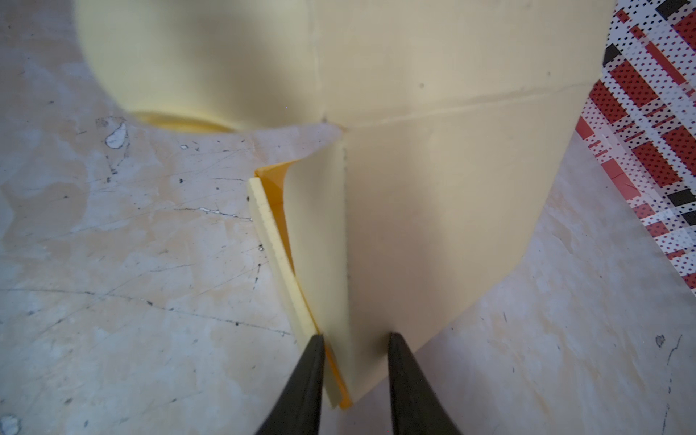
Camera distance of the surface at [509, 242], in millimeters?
It's 130 millimeters away.
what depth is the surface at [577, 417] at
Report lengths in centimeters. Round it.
Looks like 18 centimeters.
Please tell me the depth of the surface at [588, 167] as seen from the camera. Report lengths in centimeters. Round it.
It's roughly 35 centimeters from the lens.
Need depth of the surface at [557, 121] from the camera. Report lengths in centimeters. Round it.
About 11 centimeters.
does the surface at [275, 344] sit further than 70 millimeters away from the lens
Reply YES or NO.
YES.
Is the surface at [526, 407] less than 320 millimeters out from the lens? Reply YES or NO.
YES.
